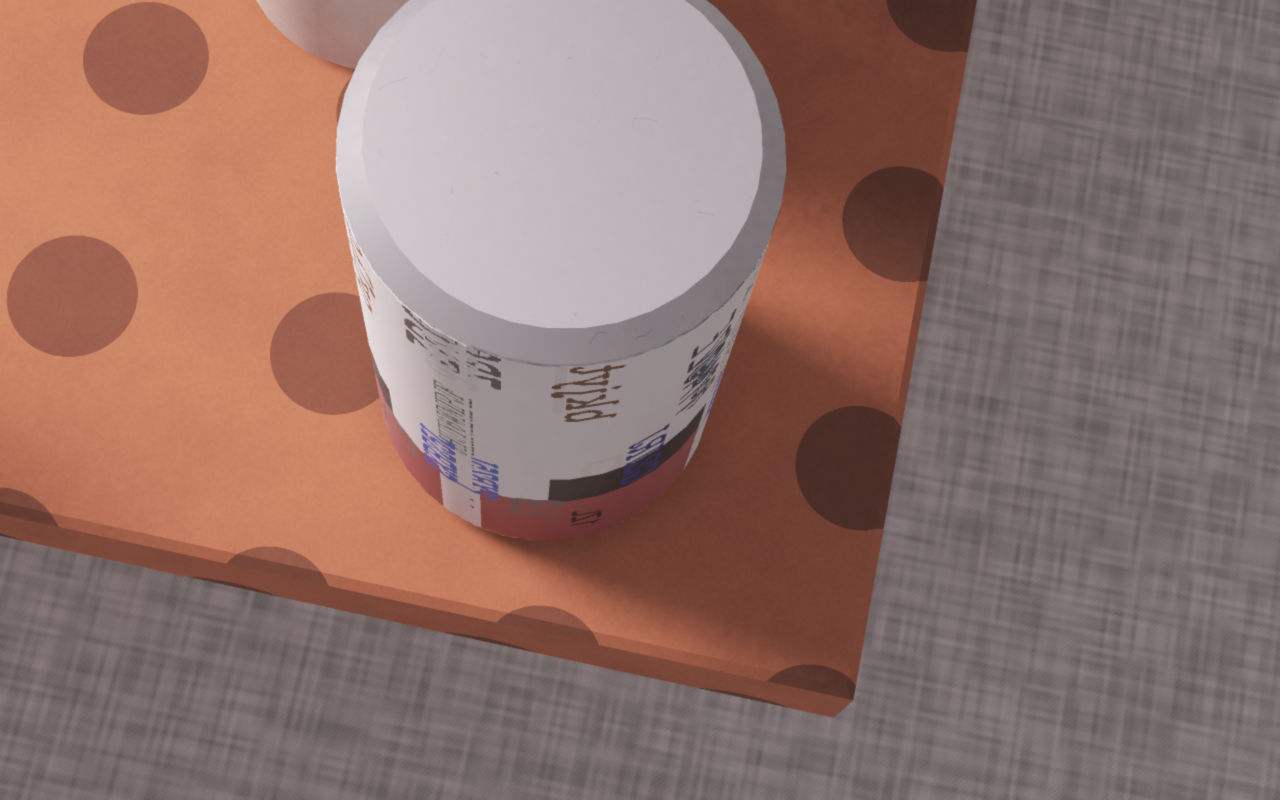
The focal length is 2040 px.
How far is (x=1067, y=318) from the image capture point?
1.26 meters

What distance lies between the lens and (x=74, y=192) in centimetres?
41.7

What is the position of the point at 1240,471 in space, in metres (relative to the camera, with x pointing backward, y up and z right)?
(-1.237, -0.043, 0.364)

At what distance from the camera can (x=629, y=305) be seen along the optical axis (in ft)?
0.95

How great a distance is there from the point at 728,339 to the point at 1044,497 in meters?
0.93

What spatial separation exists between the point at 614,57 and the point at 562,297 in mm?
38

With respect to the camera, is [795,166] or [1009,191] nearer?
[795,166]

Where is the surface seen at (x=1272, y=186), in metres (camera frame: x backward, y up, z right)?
(-1.293, 0.135, 0.400)

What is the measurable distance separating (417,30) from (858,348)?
0.15 metres

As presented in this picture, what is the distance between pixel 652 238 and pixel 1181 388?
101.3 centimetres

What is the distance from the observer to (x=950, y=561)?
1209 millimetres

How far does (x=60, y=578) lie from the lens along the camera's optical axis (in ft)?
3.84

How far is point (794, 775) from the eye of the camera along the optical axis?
1167 mm

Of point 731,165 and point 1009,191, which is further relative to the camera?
point 1009,191

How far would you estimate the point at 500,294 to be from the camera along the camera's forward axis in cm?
28.8

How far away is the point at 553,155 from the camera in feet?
0.97

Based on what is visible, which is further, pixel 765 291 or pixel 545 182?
pixel 765 291

